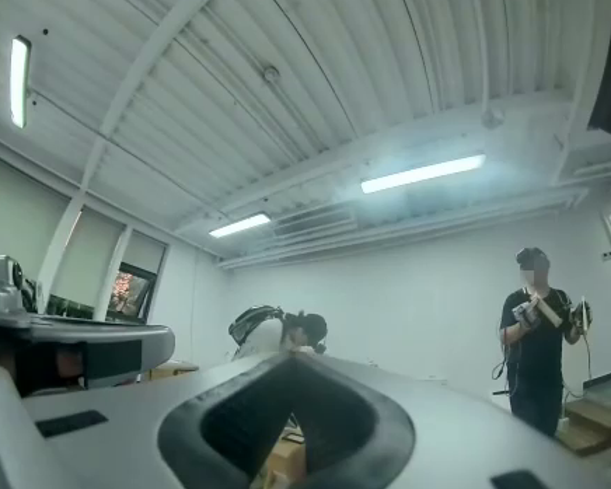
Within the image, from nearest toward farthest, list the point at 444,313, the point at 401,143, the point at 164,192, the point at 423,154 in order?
1. the point at 401,143
2. the point at 423,154
3. the point at 444,313
4. the point at 164,192

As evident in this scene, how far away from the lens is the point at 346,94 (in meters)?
1.502

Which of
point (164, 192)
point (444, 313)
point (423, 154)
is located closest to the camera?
point (423, 154)

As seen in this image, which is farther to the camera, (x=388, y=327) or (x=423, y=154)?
(x=388, y=327)

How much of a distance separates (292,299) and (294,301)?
77mm

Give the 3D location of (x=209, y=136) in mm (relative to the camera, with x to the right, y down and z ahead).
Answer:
(-956, -1089, 1881)

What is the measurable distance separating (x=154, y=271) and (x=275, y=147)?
311.9 centimetres

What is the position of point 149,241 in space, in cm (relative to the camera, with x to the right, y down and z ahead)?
(-284.4, -6.2, 332.2)

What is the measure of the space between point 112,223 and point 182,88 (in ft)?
8.982

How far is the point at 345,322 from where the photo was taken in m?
2.884

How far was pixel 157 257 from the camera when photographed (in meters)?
3.414

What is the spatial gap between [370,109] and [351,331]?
104.39 inches

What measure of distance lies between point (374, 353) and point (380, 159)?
2.368 metres

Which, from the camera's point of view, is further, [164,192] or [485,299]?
[164,192]

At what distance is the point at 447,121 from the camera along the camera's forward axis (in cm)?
143.8

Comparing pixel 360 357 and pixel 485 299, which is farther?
pixel 360 357

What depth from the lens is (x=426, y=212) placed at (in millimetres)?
2816

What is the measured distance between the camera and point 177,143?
192.3cm

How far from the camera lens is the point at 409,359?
2270mm

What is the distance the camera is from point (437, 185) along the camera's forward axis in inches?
91.10

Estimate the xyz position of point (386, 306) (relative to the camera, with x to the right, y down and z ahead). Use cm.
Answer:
(108.8, 82.8, 269.3)

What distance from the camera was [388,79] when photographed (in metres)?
1.342

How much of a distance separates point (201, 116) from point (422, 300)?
3.215 m
